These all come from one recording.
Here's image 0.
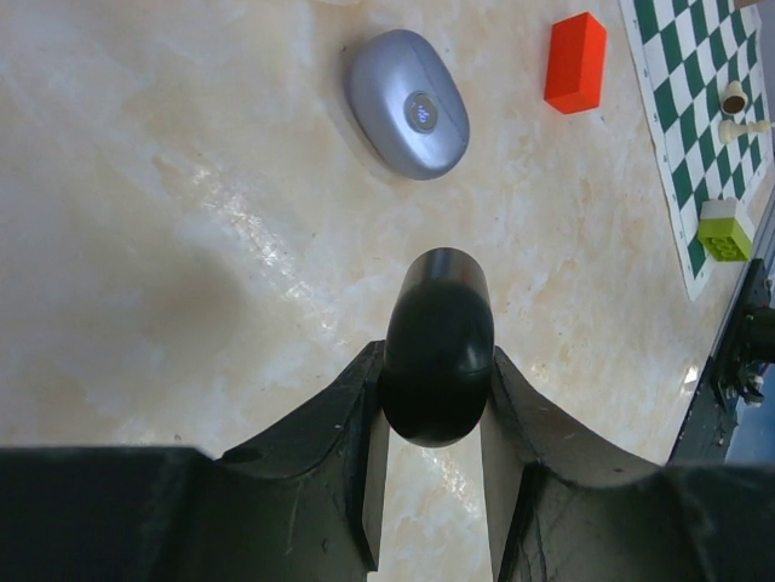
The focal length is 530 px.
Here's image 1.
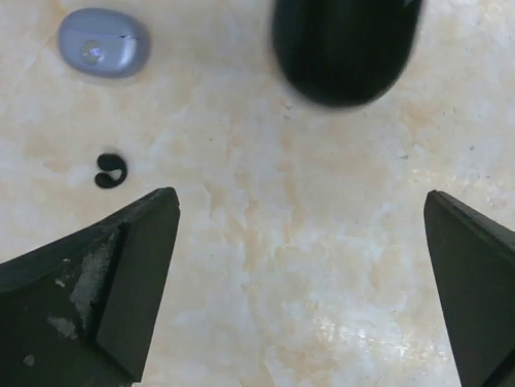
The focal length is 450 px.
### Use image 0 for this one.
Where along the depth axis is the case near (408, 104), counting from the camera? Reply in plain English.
The camera is separated from the case near (408, 104) by 21.1 centimetres.

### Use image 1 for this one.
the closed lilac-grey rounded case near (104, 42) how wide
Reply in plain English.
The closed lilac-grey rounded case near (104, 42) is roughly 6.2 centimetres across.

